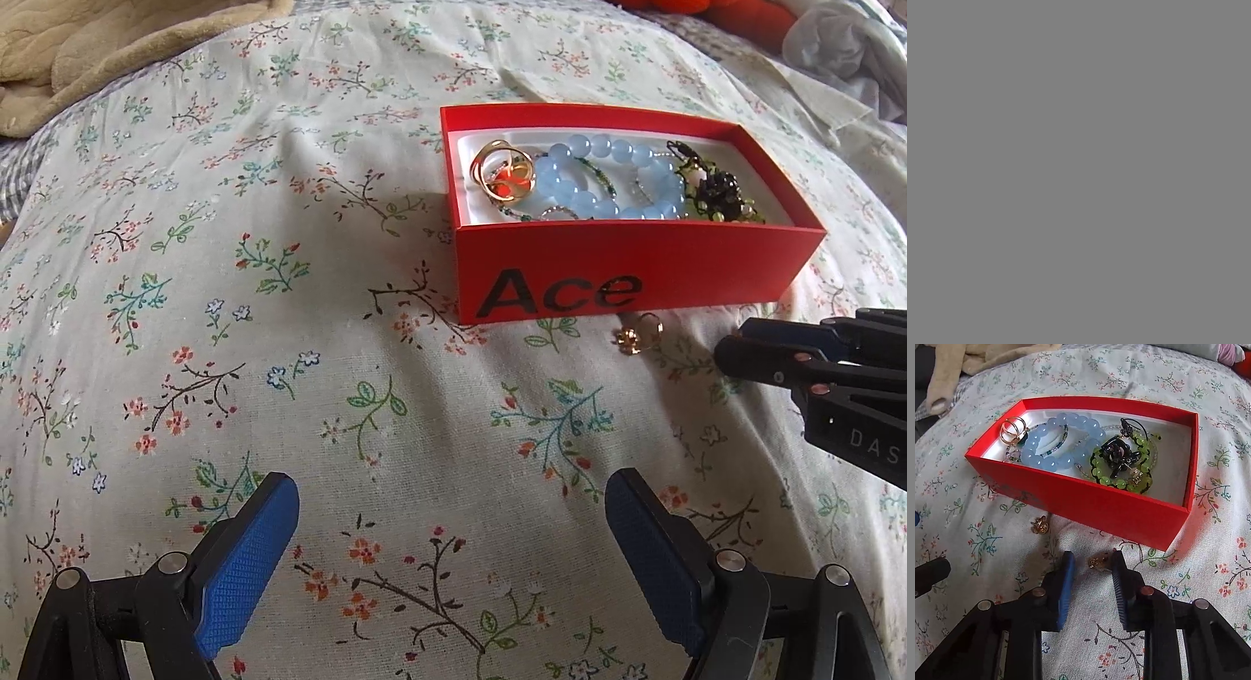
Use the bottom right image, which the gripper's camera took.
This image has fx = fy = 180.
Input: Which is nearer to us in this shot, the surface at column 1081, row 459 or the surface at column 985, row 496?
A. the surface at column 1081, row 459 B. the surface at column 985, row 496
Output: A.
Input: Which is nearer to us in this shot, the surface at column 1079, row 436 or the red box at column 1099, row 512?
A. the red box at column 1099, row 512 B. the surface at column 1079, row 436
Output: A.
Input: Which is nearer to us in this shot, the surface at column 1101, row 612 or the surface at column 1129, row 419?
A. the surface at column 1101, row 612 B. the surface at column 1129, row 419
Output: A.
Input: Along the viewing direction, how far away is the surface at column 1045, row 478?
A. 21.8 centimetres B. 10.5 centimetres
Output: B.
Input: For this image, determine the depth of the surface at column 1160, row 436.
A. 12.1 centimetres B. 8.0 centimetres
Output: A.
